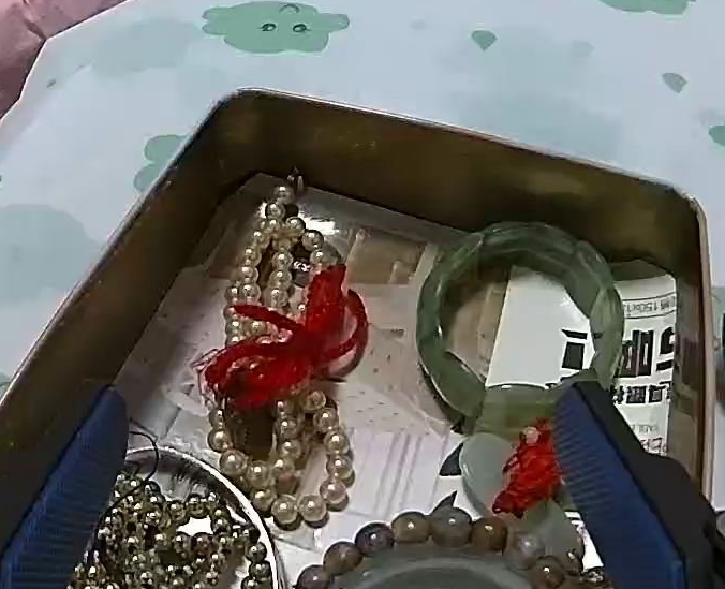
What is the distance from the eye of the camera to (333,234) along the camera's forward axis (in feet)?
0.705

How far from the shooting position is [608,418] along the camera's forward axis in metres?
0.101

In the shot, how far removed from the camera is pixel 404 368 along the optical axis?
18.9cm

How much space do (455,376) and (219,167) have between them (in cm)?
10.0

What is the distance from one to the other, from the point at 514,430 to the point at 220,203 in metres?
0.121

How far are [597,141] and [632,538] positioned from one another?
19.5cm

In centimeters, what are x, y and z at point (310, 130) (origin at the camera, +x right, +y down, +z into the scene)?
(-1.6, -5.1, 20.1)

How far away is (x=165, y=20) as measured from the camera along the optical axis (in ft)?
0.933

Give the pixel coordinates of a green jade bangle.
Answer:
[519, 311]

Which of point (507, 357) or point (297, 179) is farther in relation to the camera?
point (297, 179)

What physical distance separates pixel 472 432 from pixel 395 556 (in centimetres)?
4.8

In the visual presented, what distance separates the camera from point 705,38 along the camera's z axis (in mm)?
283

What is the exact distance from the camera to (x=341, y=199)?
221 mm

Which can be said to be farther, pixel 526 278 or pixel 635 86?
pixel 635 86

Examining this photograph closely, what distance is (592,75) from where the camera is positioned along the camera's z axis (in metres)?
0.267

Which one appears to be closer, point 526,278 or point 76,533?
point 76,533

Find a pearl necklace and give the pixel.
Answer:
[289,365]

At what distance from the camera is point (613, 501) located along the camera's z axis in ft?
0.298

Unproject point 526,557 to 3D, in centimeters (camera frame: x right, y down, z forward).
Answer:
(3.5, 5.7, 13.1)
